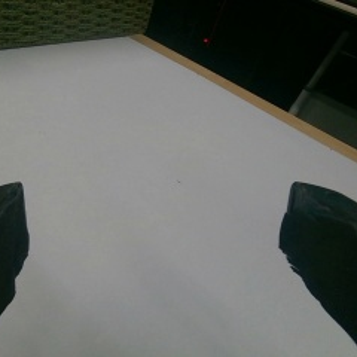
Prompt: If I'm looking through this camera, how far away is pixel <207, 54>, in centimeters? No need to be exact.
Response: ~183 centimeters

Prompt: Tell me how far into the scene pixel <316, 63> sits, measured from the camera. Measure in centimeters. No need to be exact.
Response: ~152 centimeters

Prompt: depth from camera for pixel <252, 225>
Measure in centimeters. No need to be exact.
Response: ~26 centimeters

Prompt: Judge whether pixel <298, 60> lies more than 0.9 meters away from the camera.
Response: Yes

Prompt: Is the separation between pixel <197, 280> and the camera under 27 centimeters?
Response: Yes

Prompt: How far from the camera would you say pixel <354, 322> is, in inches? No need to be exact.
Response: ~3 inches

